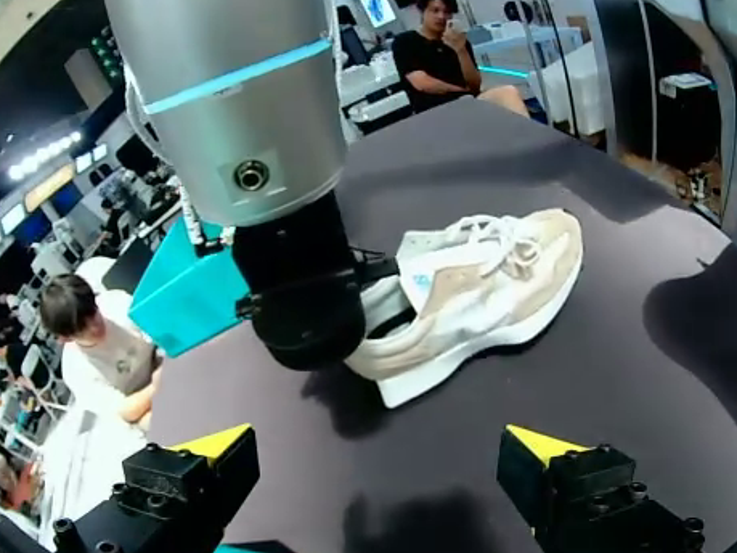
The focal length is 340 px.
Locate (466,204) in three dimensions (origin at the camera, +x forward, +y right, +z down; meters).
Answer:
(0.549, 0.164, -0.122)

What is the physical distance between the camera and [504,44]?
1.751 meters

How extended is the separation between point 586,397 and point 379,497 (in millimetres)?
218

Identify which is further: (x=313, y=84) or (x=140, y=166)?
(x=140, y=166)

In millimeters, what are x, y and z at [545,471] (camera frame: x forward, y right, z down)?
(71, 47, 51)

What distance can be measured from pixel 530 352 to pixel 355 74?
6.906 ft

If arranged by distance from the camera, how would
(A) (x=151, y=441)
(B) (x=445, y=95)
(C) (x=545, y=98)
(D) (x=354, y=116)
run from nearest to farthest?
(A) (x=151, y=441) → (C) (x=545, y=98) → (B) (x=445, y=95) → (D) (x=354, y=116)

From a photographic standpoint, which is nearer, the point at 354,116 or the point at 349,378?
the point at 349,378

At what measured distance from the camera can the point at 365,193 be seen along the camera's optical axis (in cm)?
73.1

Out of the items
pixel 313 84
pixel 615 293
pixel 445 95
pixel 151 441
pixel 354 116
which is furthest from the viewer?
pixel 354 116

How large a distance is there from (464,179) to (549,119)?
51.80 inches

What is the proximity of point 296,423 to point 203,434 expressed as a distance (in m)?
0.172

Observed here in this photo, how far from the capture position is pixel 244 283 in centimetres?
53.3

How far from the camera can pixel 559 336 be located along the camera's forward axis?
1.029ft

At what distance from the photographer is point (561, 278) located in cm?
30.3

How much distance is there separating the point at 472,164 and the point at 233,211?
23.53 inches

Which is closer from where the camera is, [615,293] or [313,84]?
[313,84]

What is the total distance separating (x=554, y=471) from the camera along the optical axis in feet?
0.218

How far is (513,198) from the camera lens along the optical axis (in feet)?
1.681

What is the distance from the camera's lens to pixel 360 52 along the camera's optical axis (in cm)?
302.8

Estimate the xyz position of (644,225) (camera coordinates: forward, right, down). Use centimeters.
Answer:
(35.5, 38.2, -8.0)

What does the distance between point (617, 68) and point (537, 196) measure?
5.568ft

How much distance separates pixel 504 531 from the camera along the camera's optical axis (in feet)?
0.670
